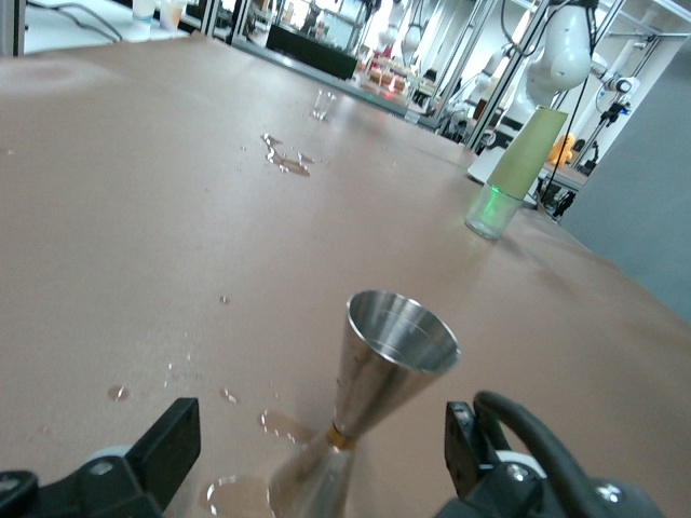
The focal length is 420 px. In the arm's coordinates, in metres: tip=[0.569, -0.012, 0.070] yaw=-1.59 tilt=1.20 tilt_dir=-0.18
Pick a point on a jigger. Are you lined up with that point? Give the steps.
Jigger: pixel (377, 391)
Spot straight below the gripper: (322, 421)
Gap right in the picture ≈ 0.013 m
Gap up in the picture ≈ -0.002 m
Picture right, in the arm's axes = (cos(yaw), sin(yaw)) = (cos(-1.59), sin(-1.59)) = (-0.019, -1.000)
Picture up, in the arm's axes = (-sin(yaw), cos(yaw)) = (1.000, -0.019)
Move = gap right · picture right + gap up · picture up = 0.013 · (-0.019, -1.000) + (-0.002) · (1.000, -0.019) = (-0.002, -0.013) m
New position = tip + move = (0.569, -0.012) + (-0.002, -0.013) = (0.567, -0.025) m
Length of the move = √((-0.002)² + (-0.013)²) = 0.013 m
Lined up (within 0.02 m)? 0.013 < 0.02, so yes
